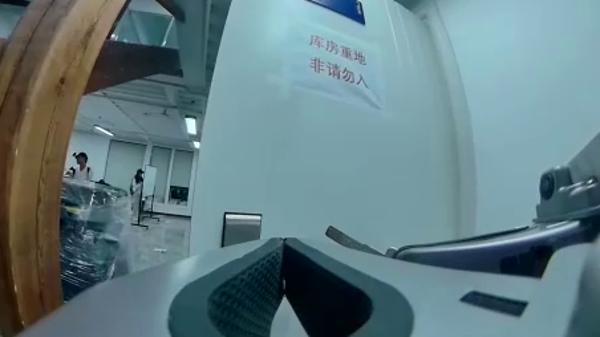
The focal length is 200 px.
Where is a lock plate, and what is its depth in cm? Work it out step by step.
Location: (242, 228)
Opposite edges: (221, 228), (261, 231)
Size in pixels = sqrt((261 - 221)**2 + (231 - 228)**2) = 40 px
True size ~ 7.3 cm
Distance = focal length * true size / size in pixels = 200 * 7.3 / 40 = 36.5 cm
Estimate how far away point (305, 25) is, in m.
0.496
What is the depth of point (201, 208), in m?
0.334
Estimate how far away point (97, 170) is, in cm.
331.5
